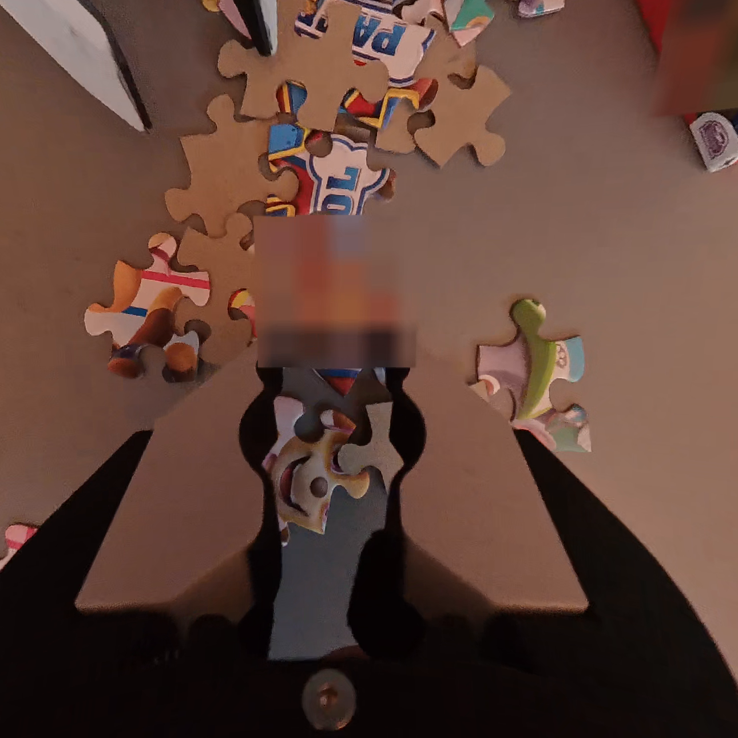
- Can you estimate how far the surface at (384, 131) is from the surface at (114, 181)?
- 9.4 cm
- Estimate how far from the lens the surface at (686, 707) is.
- Depth: 5.4 cm.
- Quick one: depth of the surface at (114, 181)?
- 15.5 cm or so.
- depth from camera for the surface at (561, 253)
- Its depth is about 15.8 cm.
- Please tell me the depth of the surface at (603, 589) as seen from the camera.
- Estimated at 6.7 cm.
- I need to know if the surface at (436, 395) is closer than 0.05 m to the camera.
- no
